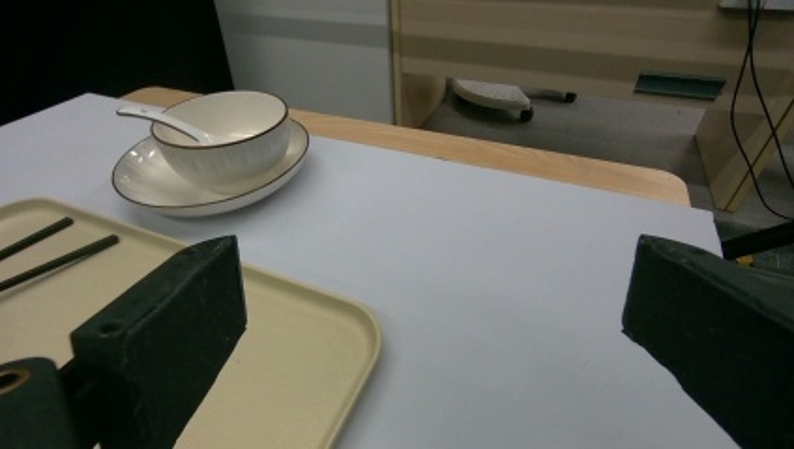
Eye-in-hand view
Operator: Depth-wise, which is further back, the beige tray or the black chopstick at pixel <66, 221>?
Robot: The black chopstick
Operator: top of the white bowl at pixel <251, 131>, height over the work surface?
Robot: 7.3 cm
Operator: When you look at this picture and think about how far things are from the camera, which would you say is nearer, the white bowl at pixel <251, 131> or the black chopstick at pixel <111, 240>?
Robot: The black chopstick
